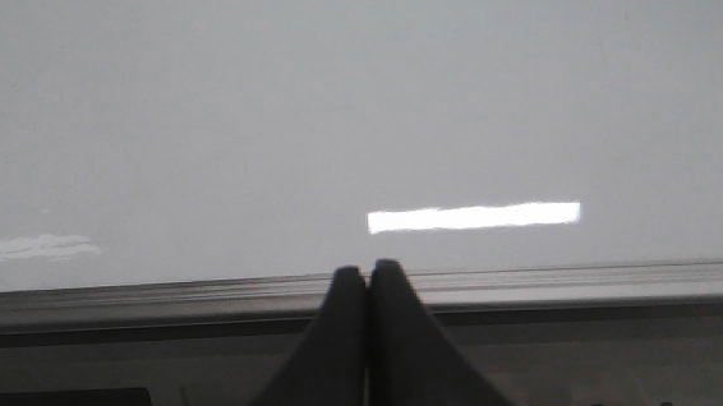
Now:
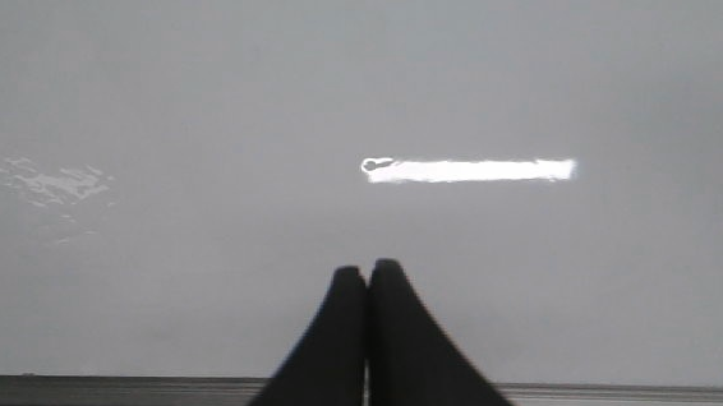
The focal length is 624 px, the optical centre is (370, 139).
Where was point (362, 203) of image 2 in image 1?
[328, 77]
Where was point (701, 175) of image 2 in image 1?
[708, 19]
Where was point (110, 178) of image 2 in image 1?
[46, 68]
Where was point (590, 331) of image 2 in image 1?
[596, 202]
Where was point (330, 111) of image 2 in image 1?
out of view
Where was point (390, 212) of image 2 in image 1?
[360, 85]
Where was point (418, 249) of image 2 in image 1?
[393, 124]
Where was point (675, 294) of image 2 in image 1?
[690, 153]
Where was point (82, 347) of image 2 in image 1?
[8, 259]
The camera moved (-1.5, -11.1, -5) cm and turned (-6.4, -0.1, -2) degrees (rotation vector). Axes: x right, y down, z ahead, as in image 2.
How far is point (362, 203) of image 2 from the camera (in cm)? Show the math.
In image 1: (328, 77)
Lens distortion: small
Corrected for the turn = (328, 77) rotated by (6.4, 0.1, 2) degrees = (332, 4)
Parallax in y = 4 - 203 = -199 px
Pixels from centre = 4 - 139 = -135 px
Depth = (focal length × move down - pixels from centre × move ahead) / parallax = (624 × (-11.1) - (-135) × (-5)) / (-199) = (-6926.4 - 675) / (-199) = -7601.4 / (-199) = 38.2 cm
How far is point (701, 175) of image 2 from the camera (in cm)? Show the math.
In image 1: (708, 19)
Lens distortion: small
Corrected for the turn = (708, 19) rotated by (6.4, 0.1, 2) degrees = (724, -43)
Parallax in y = -43 - 175 = -218 px
Pixels from centre = -43 - 139 = -182 px
Depth = (focal length × move down - pixels from centre × move ahead) / parallax = (624 × (-11.1) - (-182) × (-5)) / (-218) = (-6926.4 - 910) / (-218) = -7836.4 / (-218) = 35.9 cm
